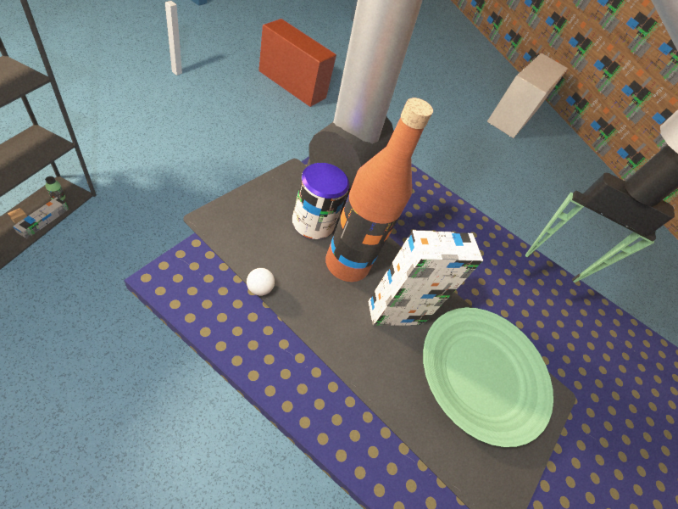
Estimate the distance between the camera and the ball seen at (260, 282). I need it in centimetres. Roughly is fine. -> 56
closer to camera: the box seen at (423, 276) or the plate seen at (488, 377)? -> box
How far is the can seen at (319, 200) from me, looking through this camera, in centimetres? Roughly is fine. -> 60
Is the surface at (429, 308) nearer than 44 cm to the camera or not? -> no
